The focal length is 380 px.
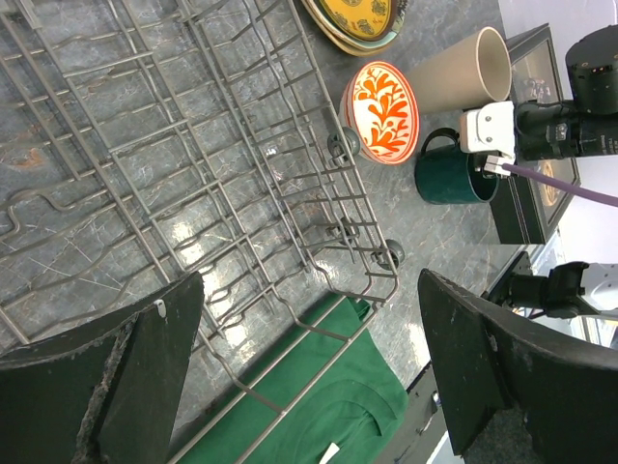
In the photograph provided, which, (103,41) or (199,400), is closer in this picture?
(103,41)

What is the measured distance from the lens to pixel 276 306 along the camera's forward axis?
395mm

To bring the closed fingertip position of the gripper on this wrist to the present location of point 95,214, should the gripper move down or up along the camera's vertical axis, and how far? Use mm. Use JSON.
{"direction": "up", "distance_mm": 33}

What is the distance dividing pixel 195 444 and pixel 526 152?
0.443 metres

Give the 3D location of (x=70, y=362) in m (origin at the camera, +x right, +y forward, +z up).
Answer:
(-0.046, 0.070, -0.024)

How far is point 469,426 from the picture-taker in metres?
0.101

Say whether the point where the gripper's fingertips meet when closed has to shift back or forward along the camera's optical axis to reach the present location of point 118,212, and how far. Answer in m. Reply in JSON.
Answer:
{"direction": "forward", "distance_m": 0.151}

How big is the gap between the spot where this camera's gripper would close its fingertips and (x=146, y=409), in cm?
7.1

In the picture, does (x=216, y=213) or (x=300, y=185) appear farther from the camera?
(x=300, y=185)

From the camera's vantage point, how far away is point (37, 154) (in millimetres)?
267

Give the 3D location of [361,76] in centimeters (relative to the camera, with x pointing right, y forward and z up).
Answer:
(5.2, 41.9, 17.4)

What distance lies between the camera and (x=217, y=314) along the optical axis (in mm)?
353

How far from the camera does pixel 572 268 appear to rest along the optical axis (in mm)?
630

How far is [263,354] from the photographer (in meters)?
0.382

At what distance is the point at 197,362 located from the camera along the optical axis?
0.339m

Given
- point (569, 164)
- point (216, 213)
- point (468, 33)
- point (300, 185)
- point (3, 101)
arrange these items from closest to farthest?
point (3, 101) → point (216, 213) → point (300, 185) → point (468, 33) → point (569, 164)

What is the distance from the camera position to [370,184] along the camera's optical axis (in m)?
0.491

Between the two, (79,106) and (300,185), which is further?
(300,185)

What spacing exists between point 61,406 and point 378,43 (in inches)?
18.78

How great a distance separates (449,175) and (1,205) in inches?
18.63

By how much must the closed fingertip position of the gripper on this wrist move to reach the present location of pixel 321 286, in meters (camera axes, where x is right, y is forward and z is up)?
(0.009, 0.284, -0.042)

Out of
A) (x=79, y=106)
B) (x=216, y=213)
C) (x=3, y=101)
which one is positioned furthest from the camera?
(x=216, y=213)

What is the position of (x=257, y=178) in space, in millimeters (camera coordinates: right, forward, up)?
(-58, 383, 56)

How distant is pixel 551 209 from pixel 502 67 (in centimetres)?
34.7

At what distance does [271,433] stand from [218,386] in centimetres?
6.8

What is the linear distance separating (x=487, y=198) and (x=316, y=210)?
10.13 inches

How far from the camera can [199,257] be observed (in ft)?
1.125
